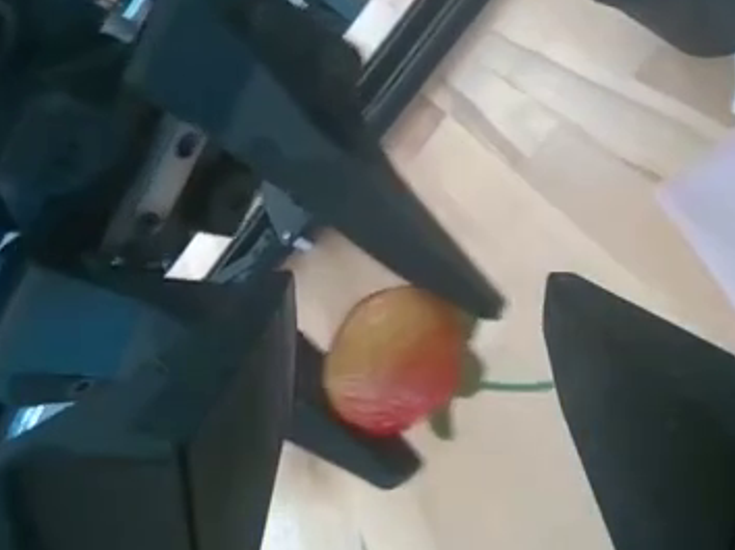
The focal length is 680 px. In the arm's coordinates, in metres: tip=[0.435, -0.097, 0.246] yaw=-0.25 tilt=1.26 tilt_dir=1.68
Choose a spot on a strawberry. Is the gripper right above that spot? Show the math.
Strawberry: pixel (395, 362)
Going straight down, the gripper lands: right of the picture
Error right in the picture ≈ -0.017 m
Error up in the picture ≈ 0.002 m
Picture right, in the arm's axes = (cos(yaw), sin(yaw)) = (cos(-0.25), sin(-0.25)) = (0.969, -0.247)
Picture up, in the arm's axes = (-sin(yaw), cos(yaw)) = (0.247, 0.969)
Move = error right × picture right + error up × picture up = -0.017 × (0.969, -0.247) + 0.002 × (0.247, 0.969) = (-0.016, 0.006) m
New position = tip + move = (0.435, -0.097) + (-0.016, 0.006) = (0.419, -0.091) m
Distance to move = √((-0.016)² + 0.006²) = 0.017 m
Lined up (within 0.02 m)? 0.017 < 0.02, so yes
